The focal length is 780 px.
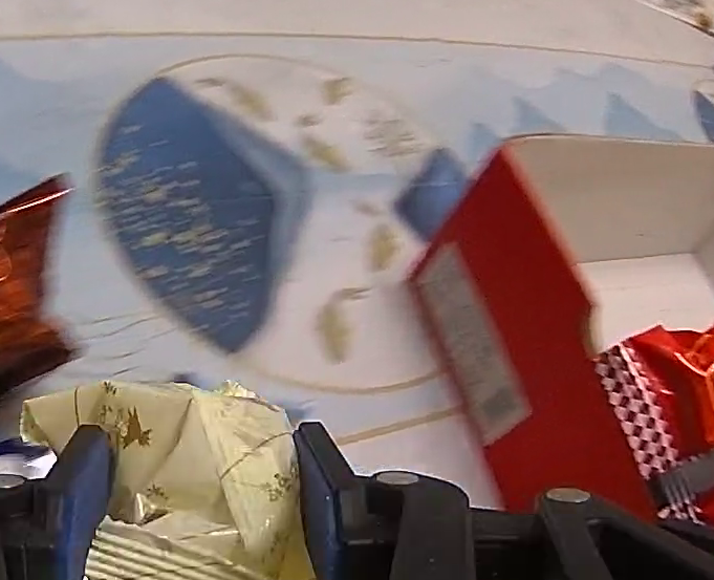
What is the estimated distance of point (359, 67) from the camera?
542 mm

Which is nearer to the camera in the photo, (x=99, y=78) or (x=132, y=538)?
(x=132, y=538)

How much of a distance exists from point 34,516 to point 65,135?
1.135 ft

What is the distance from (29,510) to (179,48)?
0.43 metres

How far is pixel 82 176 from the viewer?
1.281 feet

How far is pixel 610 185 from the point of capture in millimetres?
442

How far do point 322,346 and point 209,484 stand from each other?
249mm

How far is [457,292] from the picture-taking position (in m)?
0.40

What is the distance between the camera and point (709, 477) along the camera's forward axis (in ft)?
0.59

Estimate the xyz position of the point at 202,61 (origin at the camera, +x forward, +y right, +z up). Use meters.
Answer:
(0.481, -0.096, 0.146)

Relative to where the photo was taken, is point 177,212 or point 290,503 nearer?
point 290,503

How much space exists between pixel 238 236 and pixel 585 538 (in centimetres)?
33.7

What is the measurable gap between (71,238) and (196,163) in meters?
0.09

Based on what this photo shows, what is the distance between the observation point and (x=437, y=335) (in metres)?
0.42

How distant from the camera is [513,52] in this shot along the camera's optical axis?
64.6 cm

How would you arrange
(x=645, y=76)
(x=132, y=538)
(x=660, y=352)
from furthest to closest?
1. (x=645, y=76)
2. (x=660, y=352)
3. (x=132, y=538)

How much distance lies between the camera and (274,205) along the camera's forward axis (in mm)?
432

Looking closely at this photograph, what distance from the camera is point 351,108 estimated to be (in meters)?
0.51

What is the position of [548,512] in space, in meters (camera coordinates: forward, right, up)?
(0.098, 0.026, -0.029)

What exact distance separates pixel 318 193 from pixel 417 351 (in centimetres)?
11.0

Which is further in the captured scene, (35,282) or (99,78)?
(99,78)

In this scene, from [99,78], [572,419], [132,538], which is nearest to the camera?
[132,538]

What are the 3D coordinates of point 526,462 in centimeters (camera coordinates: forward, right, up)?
(36.1, 8.2, -8.0)
